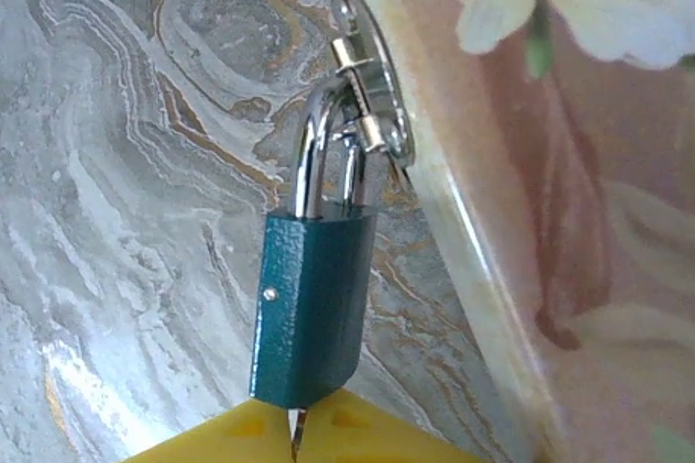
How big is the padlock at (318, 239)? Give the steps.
Physical size ~ 4.3 cm
Endpoints: (300, 407), (337, 74)
Size in the image = sqrt((337 - 300)**2 + (407 - 74)**2) = 335 px
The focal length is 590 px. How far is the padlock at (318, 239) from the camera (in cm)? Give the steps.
Distance = focal length * physical size / size in the image = 590 * 4.3 / 335 = 7.6 cm
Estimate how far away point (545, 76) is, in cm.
6.3
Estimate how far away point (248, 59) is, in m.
0.152
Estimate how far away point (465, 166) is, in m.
0.065
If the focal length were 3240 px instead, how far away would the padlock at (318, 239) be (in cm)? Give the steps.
Distance = focal length * physical size / size in the image = 3240 * 4.3 / 335 = 41.6 cm
